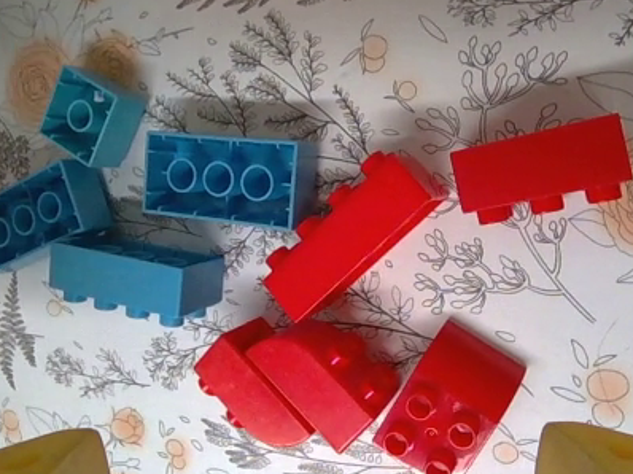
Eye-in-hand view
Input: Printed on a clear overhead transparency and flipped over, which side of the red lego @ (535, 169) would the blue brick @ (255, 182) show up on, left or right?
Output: Right
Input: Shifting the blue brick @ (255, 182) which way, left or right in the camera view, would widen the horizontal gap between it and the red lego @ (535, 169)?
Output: Left
